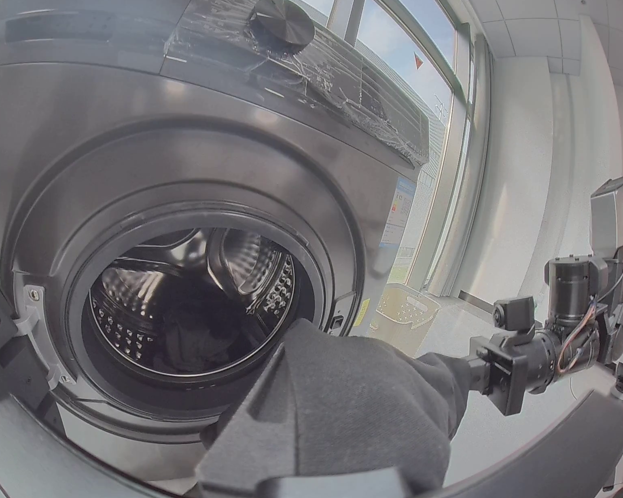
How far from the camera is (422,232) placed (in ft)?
5.959

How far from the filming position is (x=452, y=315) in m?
1.631

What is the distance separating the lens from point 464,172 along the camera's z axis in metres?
1.731

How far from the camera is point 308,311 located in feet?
1.016

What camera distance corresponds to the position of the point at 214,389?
0.989 ft

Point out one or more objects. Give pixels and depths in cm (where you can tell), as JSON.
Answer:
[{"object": "drum", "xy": [186, 308], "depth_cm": 40.3}, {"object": "garment", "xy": [348, 397]}]

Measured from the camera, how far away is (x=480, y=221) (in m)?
1.810

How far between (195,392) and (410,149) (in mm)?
508

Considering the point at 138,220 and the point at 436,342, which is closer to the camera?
the point at 138,220

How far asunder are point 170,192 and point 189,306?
1.161 ft

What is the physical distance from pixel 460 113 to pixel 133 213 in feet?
8.165

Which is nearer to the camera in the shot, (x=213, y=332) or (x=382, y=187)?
(x=382, y=187)

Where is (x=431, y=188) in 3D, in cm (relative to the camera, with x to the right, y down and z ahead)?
(107.3, -52.0, 169.2)

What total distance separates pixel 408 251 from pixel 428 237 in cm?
23.8

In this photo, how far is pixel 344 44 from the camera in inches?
6.80

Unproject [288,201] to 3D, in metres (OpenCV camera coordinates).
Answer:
(-0.024, -0.049, 0.211)

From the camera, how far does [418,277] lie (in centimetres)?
187.2

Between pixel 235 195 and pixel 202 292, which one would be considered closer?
pixel 235 195
